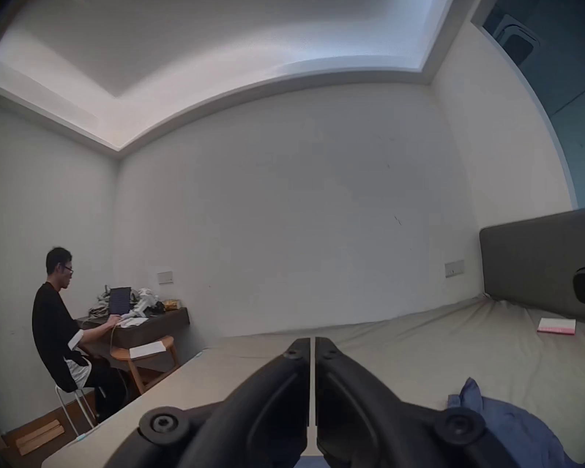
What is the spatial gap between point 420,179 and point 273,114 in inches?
48.06

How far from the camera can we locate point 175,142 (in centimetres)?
164.1

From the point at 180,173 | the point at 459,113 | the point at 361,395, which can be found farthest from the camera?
the point at 180,173

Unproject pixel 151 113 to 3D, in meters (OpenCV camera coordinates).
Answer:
(-1.463, -1.249, 1.605)

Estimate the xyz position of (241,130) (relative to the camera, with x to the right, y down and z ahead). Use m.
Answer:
(-0.423, -0.840, 1.530)

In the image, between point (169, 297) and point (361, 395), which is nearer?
point (361, 395)

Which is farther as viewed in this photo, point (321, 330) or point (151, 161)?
point (151, 161)

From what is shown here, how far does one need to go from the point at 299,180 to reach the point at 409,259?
91.8 centimetres

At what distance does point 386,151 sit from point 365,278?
91.3 centimetres

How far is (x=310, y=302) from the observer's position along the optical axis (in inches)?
51.13

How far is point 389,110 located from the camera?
4.422ft

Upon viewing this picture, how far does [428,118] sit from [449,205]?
0.756m

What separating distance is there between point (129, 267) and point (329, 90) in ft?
7.787

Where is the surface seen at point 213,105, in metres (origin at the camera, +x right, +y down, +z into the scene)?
(-0.694, -1.110, 1.512)

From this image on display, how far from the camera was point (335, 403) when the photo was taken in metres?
0.066

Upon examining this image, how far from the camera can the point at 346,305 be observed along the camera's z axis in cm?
125.6

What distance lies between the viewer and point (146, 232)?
1582 mm

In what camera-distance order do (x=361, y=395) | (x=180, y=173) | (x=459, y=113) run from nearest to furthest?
(x=361, y=395) < (x=459, y=113) < (x=180, y=173)

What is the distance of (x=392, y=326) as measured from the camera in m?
1.060

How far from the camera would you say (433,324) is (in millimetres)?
916

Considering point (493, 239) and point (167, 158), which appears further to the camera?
point (167, 158)

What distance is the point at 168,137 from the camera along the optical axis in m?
1.668

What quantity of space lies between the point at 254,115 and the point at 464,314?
2076 mm
